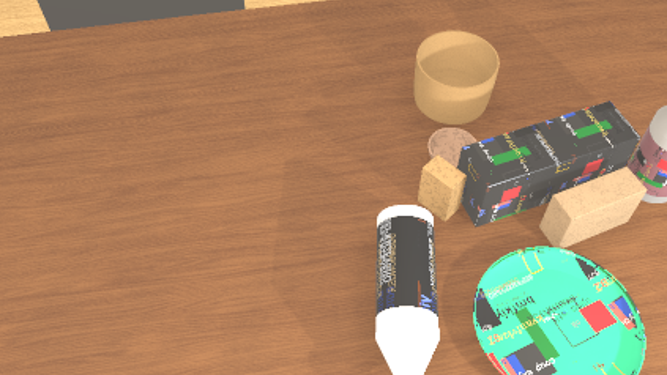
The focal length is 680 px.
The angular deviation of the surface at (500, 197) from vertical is 0°.
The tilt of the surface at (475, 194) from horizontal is 90°.
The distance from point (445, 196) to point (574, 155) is 0.159 metres.
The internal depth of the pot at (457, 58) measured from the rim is 0.071 metres.
